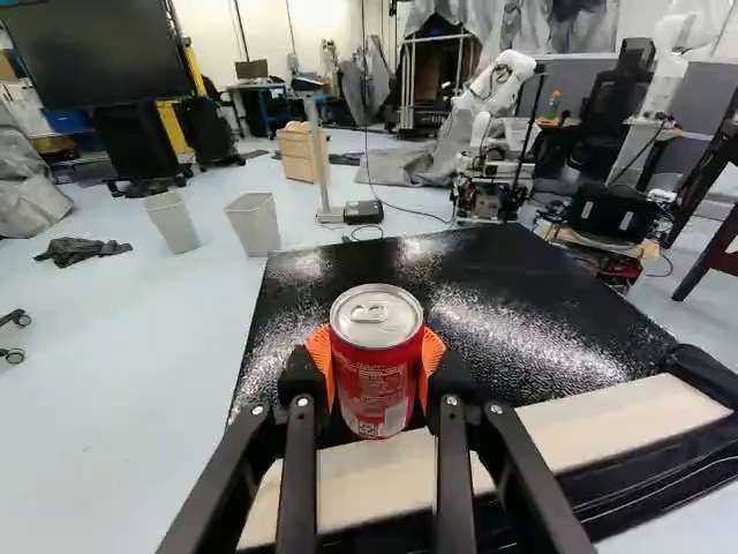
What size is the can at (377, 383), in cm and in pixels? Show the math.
True size ≈ 11.3 cm
Edge pixels: (377, 284), (377, 439)
Size in the image = 439 - 284 = 155 px
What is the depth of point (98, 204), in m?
3.09
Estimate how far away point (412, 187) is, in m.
3.12
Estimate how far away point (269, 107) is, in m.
5.62
